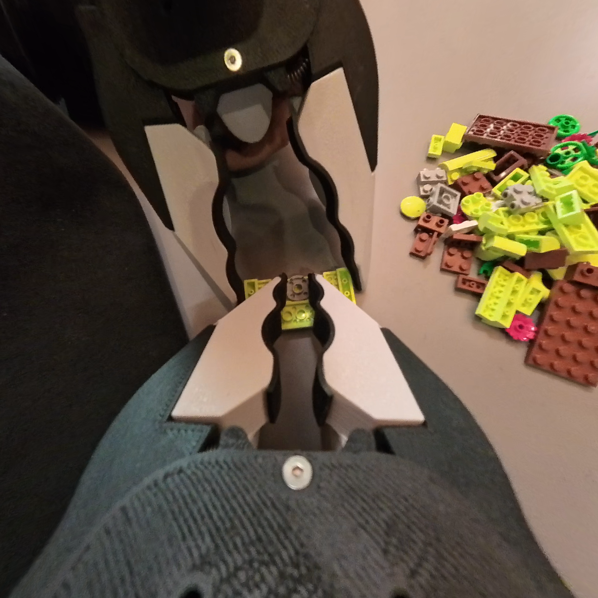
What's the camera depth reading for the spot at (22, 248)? 106mm
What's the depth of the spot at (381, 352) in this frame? 83mm
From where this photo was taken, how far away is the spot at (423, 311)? 149mm
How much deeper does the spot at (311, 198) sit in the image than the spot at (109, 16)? 95mm
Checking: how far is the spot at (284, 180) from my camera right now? 181mm
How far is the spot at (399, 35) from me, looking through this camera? 208mm
